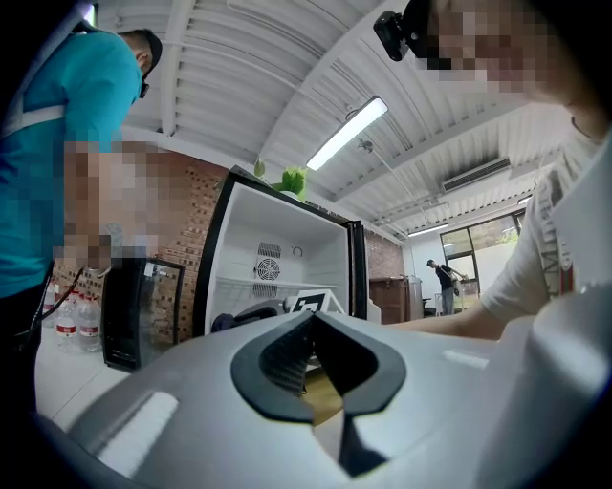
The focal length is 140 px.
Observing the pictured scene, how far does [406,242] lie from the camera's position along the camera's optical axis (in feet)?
13.830

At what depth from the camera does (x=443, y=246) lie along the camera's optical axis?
3314 millimetres

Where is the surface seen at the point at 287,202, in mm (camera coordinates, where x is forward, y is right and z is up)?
(362, -51, 96)

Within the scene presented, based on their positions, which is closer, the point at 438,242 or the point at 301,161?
the point at 301,161

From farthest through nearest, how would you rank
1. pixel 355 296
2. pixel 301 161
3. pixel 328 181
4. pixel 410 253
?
pixel 410 253
pixel 328 181
pixel 301 161
pixel 355 296

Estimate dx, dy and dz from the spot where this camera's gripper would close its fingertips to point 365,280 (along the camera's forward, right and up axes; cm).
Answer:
(31.9, 17.5, -7.1)

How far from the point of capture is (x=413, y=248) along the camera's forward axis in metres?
3.996

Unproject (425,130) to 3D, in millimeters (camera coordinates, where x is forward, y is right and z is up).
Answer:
(1409, 1656, 1557)

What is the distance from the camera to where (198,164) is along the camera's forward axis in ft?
5.413

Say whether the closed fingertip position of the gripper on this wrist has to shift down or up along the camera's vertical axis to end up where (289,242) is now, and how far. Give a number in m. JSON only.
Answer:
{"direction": "up", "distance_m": 0.047}

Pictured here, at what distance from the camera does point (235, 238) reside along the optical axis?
45.4cm

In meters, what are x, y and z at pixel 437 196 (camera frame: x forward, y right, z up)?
(2.416, 2.765, 0.945)

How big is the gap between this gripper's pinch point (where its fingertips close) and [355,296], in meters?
0.368

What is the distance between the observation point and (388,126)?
1.515 m

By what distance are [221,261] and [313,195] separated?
8.309 feet

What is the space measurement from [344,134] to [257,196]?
1555 mm

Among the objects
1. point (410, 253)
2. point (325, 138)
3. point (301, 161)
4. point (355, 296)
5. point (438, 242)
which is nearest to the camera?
point (355, 296)

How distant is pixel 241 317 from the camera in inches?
9.56

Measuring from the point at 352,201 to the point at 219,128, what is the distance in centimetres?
291.1

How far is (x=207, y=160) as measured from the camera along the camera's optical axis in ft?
5.646

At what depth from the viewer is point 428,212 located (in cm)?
320.3

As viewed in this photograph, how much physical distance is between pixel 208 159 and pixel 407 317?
10.264 feet

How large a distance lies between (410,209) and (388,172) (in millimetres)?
1659

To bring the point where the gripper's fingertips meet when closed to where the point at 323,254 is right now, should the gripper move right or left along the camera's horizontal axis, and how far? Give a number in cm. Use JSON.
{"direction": "right", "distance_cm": 5.4}

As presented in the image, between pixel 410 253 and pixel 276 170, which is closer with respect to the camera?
pixel 276 170

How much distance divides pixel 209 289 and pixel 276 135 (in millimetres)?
2035
